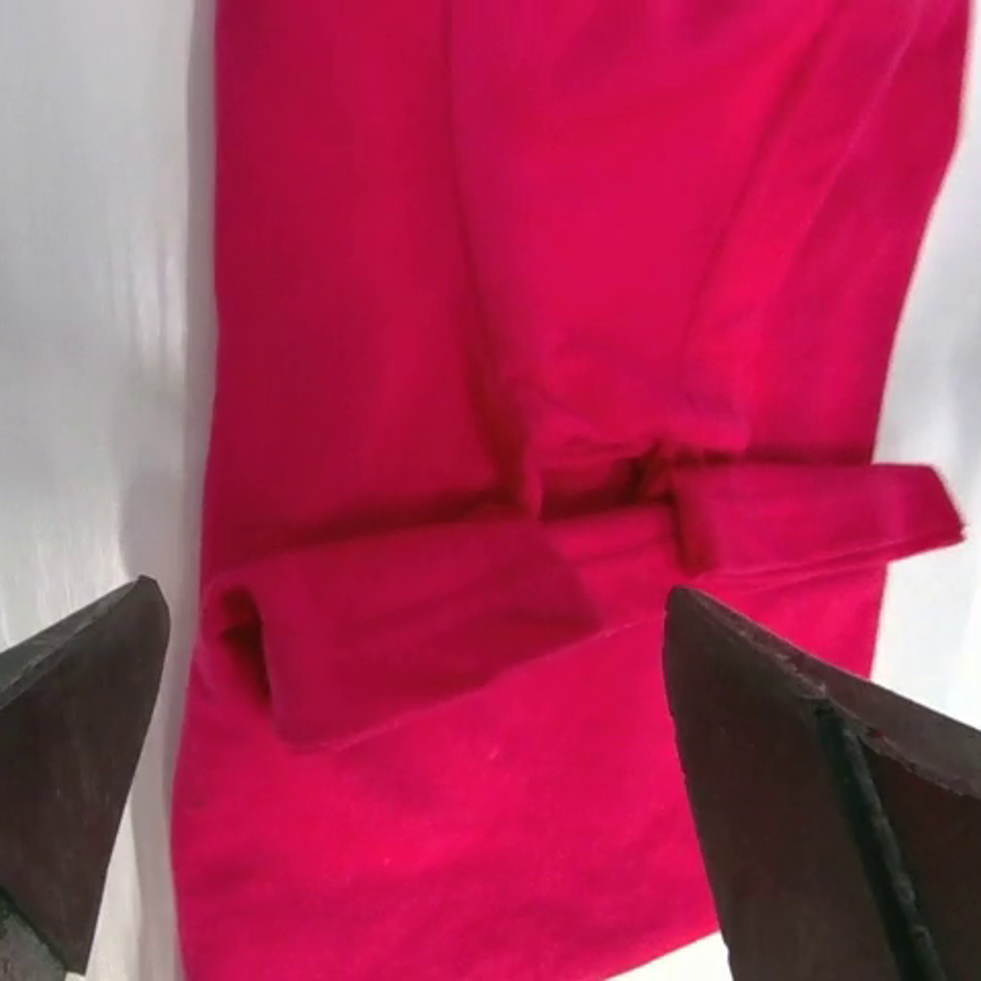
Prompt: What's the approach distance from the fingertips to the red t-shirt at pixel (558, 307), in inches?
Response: 3.5

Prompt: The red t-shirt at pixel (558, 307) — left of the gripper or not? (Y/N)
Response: N

